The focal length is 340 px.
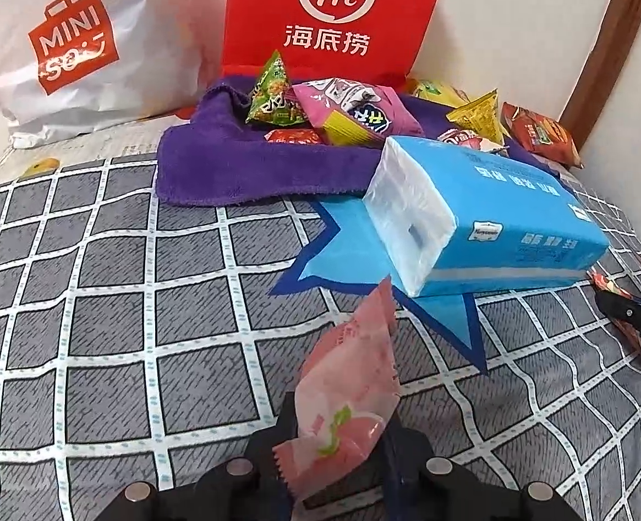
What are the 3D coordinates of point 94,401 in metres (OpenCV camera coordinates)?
(-0.091, 0.051, 0.103)

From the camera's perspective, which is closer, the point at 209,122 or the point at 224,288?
the point at 224,288

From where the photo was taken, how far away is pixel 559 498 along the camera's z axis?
0.155 ft

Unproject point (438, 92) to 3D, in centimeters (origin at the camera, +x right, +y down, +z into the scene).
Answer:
(15.9, -24.5, 41.8)

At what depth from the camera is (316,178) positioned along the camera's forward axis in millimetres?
205

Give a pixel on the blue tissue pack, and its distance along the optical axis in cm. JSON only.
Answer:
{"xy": [486, 221], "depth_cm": 14.2}

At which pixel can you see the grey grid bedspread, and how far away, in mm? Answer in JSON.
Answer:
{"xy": [68, 331], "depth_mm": 122}

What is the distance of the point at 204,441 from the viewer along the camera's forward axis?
0.336ft

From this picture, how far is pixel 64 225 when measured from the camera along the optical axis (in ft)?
0.559

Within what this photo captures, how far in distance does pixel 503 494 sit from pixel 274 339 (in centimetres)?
10.7

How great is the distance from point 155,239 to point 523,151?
0.384 m

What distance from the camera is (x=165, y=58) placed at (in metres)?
0.279

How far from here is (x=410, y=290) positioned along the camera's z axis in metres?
0.172

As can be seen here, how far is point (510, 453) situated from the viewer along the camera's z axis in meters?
0.112

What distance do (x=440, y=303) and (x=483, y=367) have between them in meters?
0.042

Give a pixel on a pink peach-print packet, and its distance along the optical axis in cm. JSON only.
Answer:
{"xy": [349, 402], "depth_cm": 8.0}

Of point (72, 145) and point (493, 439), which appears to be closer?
point (493, 439)

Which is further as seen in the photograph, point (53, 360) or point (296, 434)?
point (53, 360)

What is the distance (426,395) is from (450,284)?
0.212 feet

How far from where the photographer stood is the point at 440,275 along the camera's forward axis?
0.535ft
